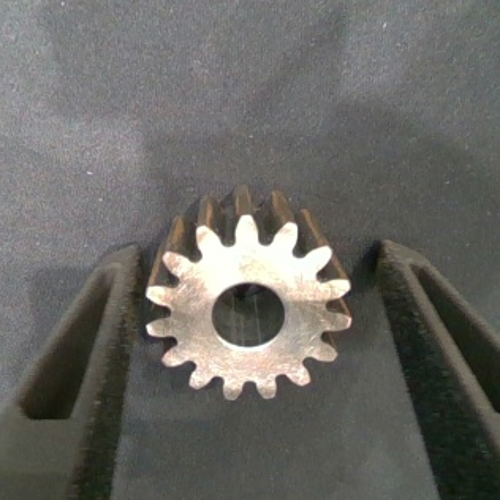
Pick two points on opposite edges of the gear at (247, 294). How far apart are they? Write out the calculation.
Actual size: about 3.8 cm
Opposite edges: (161, 338), (331, 253)
Size in the image = sqrt((331 - 161)^2 + (338 - 253)^2) = 190 px
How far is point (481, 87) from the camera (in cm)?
10.9
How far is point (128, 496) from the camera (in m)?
0.160
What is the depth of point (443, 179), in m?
0.117
